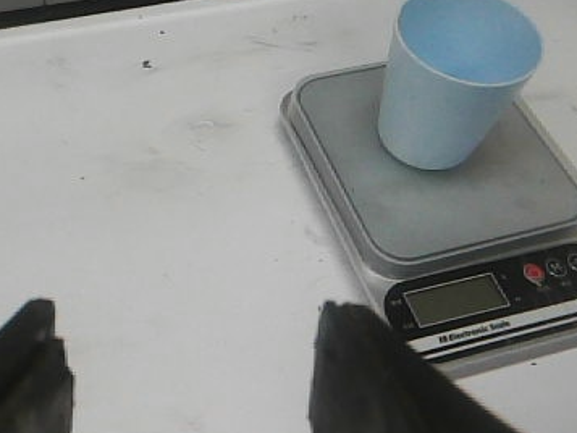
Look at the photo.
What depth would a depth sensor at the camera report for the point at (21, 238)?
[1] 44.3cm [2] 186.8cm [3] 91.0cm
[1] 44.3cm
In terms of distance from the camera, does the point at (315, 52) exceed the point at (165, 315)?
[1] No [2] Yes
[2] Yes
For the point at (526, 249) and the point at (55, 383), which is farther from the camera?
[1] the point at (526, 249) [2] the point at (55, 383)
[1] the point at (526, 249)
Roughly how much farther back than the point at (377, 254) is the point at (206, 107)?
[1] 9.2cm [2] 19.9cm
[1] 9.2cm
